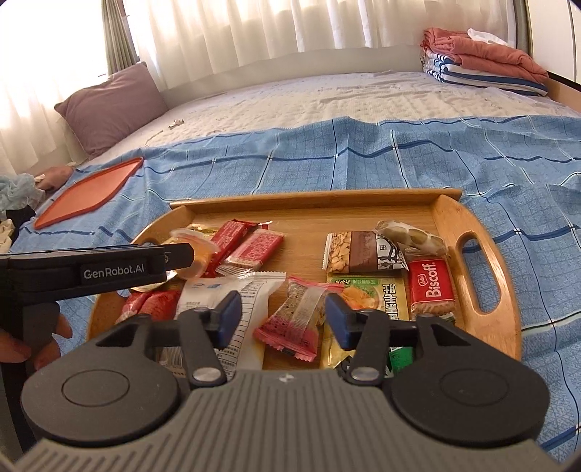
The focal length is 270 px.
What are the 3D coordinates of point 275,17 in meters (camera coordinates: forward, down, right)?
(1.067, -1.095, -0.065)

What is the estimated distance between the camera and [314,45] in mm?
1134

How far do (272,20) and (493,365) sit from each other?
5.017 feet

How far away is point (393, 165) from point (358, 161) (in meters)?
0.052

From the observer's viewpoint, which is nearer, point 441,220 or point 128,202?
point 441,220

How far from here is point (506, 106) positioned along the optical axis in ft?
1.888

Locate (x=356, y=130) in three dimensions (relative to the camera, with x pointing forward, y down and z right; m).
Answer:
(0.421, -0.170, 0.113)

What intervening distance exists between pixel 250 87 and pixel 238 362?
1450 mm

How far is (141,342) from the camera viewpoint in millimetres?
66

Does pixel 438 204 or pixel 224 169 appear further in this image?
pixel 224 169

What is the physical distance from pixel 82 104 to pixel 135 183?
0.928m

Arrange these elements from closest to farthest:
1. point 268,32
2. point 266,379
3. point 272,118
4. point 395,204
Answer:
point 266,379
point 395,204
point 272,118
point 268,32

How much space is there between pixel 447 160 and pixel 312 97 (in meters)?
0.626

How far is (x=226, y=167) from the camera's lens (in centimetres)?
44.7

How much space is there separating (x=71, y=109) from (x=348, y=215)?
1394mm

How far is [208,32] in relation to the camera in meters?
1.153

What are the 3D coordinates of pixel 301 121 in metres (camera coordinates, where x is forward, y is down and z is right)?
(0.635, -0.274, 0.032)

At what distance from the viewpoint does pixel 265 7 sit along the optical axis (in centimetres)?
103.3

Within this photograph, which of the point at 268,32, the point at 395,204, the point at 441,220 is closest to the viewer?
the point at 441,220

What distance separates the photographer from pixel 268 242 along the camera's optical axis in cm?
26.6

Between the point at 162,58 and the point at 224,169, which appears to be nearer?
the point at 224,169

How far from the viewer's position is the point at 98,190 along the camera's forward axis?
57.5 cm

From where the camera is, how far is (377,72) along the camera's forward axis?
3.745ft
